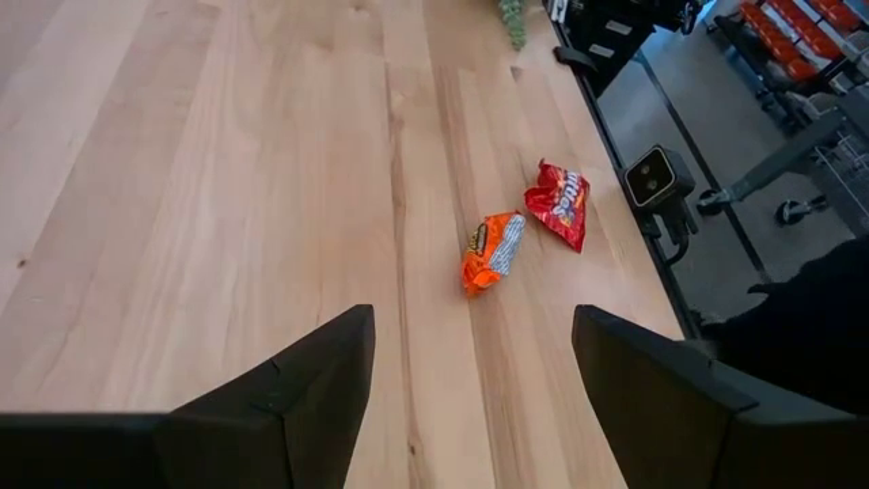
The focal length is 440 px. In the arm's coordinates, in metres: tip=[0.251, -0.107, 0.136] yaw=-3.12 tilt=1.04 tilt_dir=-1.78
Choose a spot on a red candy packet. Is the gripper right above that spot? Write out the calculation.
Red candy packet: at (557, 198)
Spot straight below the gripper: (355, 453)
Error right in the image ≈ 0.138 m
Error up in the image ≈ 0.198 m
Image right, in the arm's axes = (cos(yaw), sin(yaw)) = (cos(-3.12), sin(-3.12)) = (-1.000, -0.022)
Image up, in the arm's axes = (-sin(yaw), cos(yaw)) = (0.022, -1.000)
Move = error right · image right + error up · image up = 0.138 · (-1.000, -0.022) + 0.198 · (0.022, -1.000) = (-0.134, -0.201) m
Target = tip + move = (0.251, -0.107) + (-0.134, -0.201) = (0.117, -0.308) m
Length of the move = √((-0.134)² + (-0.201)²) = 0.242 m
Lined up (within 0.02 m)? 0.242 ≥ 0.02, so no
